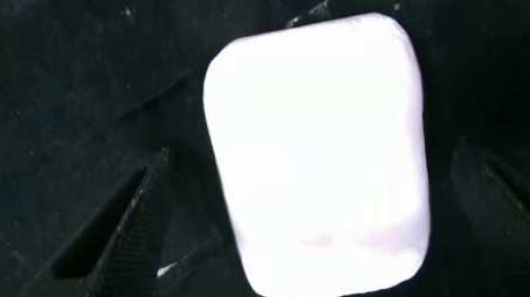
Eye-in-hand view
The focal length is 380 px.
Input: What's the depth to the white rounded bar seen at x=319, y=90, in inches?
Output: 3.9 inches.
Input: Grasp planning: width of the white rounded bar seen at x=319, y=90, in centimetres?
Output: 5.9 centimetres.
